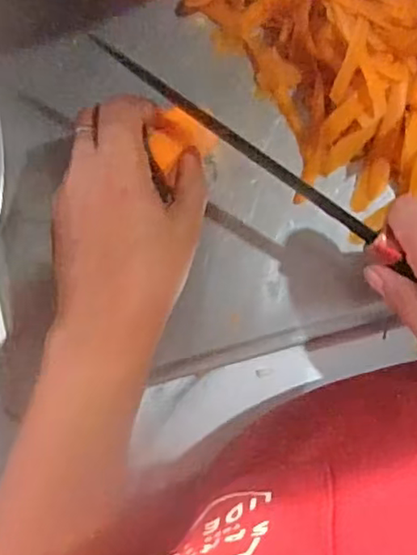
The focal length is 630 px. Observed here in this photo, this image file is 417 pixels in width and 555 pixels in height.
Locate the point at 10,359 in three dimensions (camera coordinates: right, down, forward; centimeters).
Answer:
(-12.1, 5.0, 41.4)

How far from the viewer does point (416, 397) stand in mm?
328

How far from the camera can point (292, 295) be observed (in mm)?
399

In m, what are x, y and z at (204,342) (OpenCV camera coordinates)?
(-0.001, 0.040, 0.404)

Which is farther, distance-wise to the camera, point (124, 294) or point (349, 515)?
point (124, 294)

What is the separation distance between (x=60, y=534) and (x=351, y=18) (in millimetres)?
326

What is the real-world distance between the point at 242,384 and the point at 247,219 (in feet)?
0.346

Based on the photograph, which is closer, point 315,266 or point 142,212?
point 142,212

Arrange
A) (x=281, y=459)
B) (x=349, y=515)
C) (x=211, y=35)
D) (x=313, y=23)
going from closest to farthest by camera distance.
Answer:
(x=349, y=515)
(x=281, y=459)
(x=313, y=23)
(x=211, y=35)

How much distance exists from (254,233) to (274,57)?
0.119m

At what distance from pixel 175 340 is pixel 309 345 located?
85mm

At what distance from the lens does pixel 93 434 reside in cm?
32.4

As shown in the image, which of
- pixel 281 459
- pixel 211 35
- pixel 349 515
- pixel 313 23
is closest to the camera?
pixel 349 515

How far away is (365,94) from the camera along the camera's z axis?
14.60 inches

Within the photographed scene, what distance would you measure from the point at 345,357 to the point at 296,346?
0.032 metres

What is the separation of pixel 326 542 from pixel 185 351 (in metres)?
0.202

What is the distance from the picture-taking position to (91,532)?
310 millimetres

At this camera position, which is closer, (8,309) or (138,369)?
(138,369)

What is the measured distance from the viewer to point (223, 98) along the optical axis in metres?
0.425

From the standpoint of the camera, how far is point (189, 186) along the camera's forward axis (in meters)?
0.350

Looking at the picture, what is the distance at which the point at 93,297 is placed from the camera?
12.86 inches

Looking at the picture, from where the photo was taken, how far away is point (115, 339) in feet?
1.086

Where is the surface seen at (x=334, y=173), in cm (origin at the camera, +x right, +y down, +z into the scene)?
(8.2, -6.8, 40.0)
